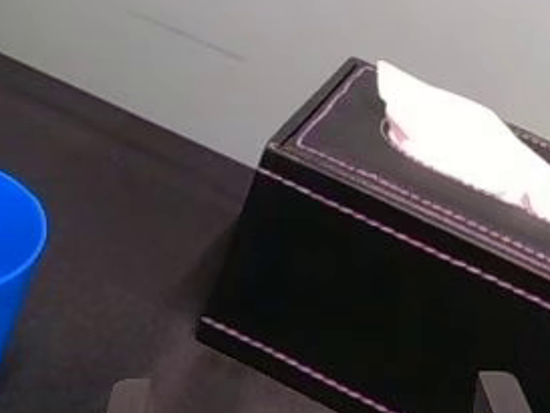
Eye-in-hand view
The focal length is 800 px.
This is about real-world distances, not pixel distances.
> Calculate the distance from the spot at 63,123 to the spot at 200,196.
8.8 centimeters
> distance from the spot at 411,71 to the spot at 456,196?
38.6 centimeters
> Depth of the spot at 411,71 from the viewer?
66.2 centimeters
> Where along the depth axis is the spot at 200,196, counting from the camera?
41.8 centimeters
> Say whether the spot at 456,196 is located less than 40 centimeters from the camera that shot this.
Yes
